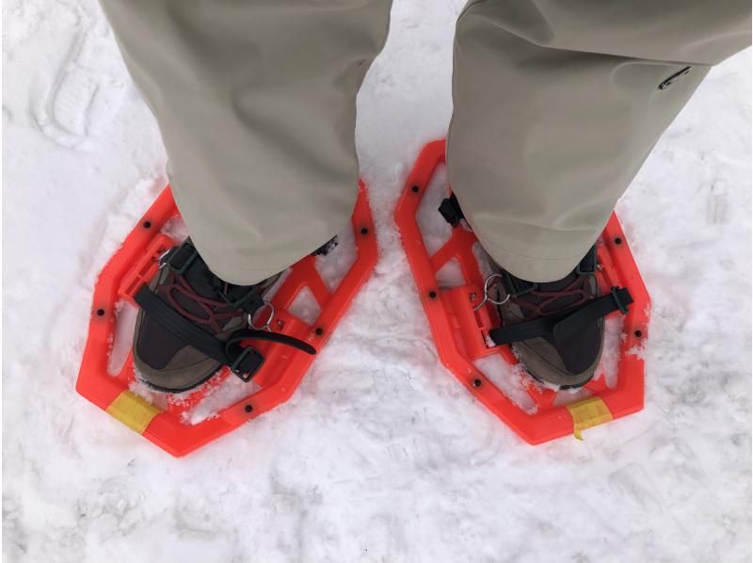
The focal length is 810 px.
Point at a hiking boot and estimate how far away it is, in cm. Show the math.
Position in the image: (202, 311)
Edges: (159, 390), (216, 277)
Apparent size = sqrt((216 - 159)^2 + (390 - 277)^2) = 127 px
Physical size: about 12.0 cm
Distance from the camera = focal length * physical size / apparent size = 810 * 12.0 / 127 = 76.5 cm
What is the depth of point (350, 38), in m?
0.540
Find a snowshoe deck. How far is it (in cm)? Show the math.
Position in the image: (477, 324)
Edges: (395, 214), (618, 417)
Apparent size = sqrt((618 - 395)^2 + (417 - 214)^2) = 302 px
Physical size: about 30.4 cm
Distance from the camera = focal length * physical size / apparent size = 810 * 30.4 / 302 = 81.5 cm
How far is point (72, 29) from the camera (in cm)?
86.7
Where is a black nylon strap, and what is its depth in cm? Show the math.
Position in the image: (212, 344)
Edges: (135, 298), (315, 353)
Apparent size = sqrt((315 - 135)^2 + (353 - 298)^2) = 188 px
Physical size: about 17.8 cm
Distance from the camera = focal length * physical size / apparent size = 810 * 17.8 / 188 = 76.7 cm
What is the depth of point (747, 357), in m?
0.843
